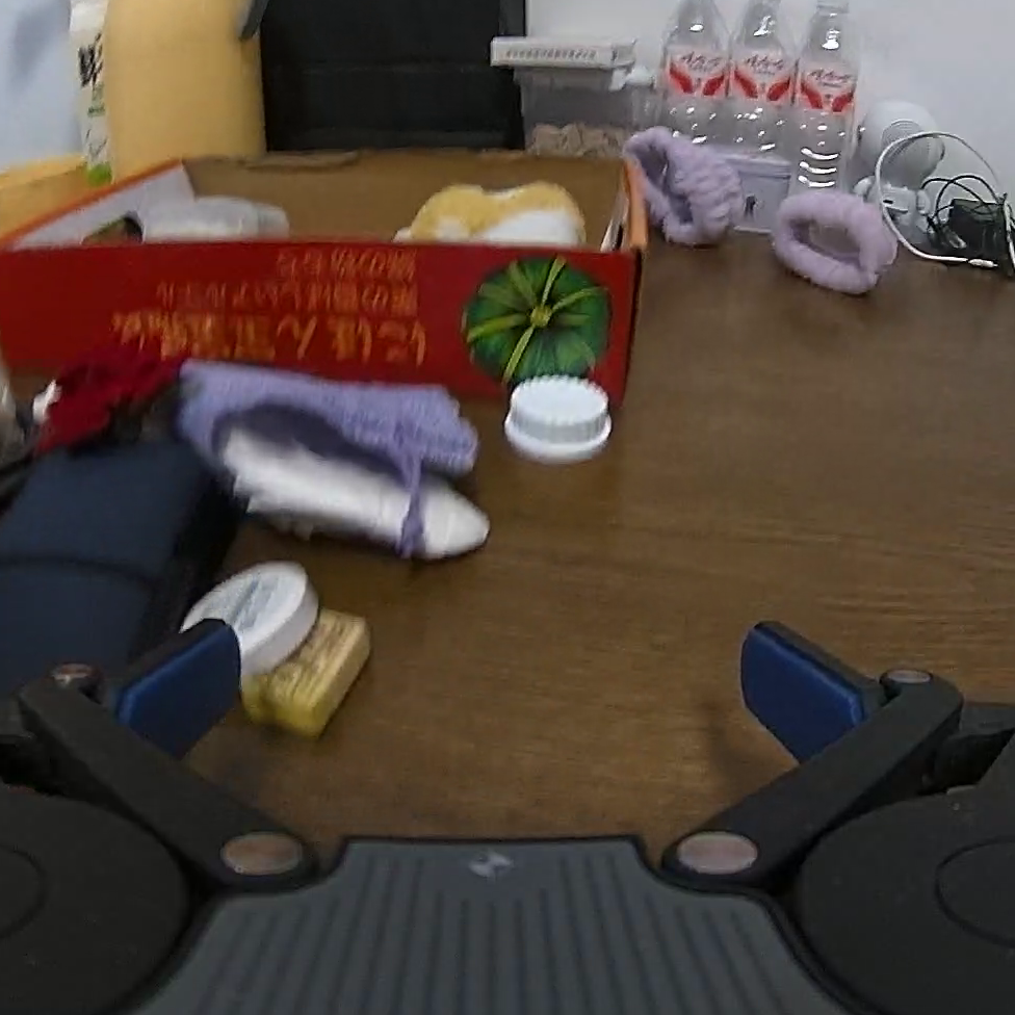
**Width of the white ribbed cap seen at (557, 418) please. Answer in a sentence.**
It's about 4cm across.

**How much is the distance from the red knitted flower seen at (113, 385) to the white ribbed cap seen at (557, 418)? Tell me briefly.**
~16cm

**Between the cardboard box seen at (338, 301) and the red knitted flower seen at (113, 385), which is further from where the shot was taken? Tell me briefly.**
Farther: the cardboard box

